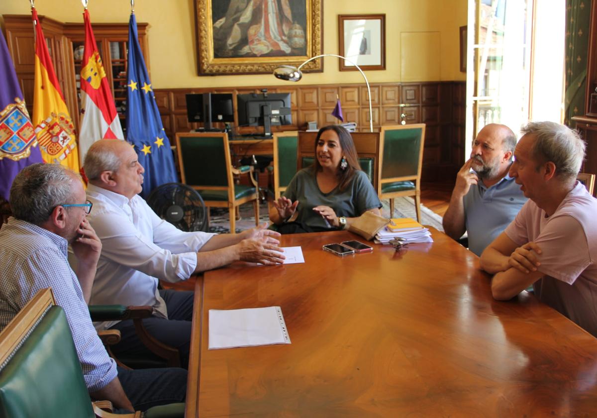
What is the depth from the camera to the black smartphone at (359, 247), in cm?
232.6
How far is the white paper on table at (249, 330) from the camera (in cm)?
156.0
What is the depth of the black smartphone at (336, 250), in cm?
229.9
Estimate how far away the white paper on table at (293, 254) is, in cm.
227.3
